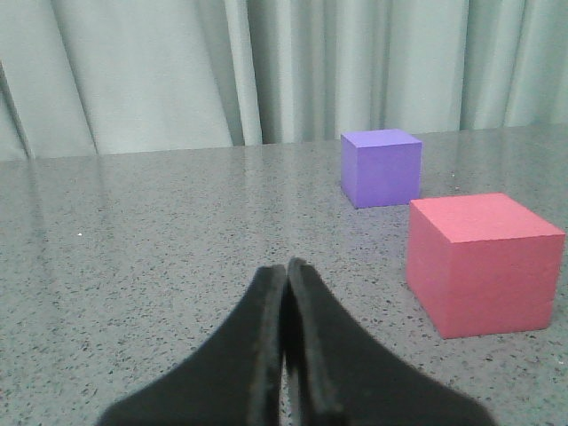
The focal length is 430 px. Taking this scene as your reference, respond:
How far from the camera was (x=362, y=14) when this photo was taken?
0.61 meters

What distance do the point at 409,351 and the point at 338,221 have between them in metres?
0.17

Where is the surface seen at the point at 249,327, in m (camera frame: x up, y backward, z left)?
(-0.026, -0.084, 0.007)

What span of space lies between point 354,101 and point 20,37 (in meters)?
0.46

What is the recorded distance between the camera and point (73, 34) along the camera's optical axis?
588mm

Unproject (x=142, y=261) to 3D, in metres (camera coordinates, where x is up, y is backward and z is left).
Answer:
(-0.052, -0.335, 0.109)

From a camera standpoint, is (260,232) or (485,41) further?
(485,41)

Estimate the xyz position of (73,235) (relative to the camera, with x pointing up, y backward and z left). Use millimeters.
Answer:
(-37, -387, 187)

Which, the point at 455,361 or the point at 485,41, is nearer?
the point at 455,361

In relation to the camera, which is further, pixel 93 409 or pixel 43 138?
pixel 43 138

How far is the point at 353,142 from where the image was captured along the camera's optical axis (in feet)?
1.34

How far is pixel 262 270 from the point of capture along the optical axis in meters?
0.11

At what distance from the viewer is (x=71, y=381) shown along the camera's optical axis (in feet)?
0.73

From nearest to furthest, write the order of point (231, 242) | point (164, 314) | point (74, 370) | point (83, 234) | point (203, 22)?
point (74, 370) → point (164, 314) → point (231, 242) → point (83, 234) → point (203, 22)

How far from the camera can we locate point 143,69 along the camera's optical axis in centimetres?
60.9

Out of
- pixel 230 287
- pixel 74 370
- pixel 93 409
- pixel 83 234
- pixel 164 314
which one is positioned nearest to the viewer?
pixel 93 409

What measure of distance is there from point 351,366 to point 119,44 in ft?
2.04

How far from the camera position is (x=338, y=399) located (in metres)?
0.06

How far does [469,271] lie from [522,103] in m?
0.55

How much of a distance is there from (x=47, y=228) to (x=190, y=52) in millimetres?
317

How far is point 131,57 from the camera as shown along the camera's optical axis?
0.60 meters

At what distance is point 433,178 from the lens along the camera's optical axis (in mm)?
479

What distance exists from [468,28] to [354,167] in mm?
380
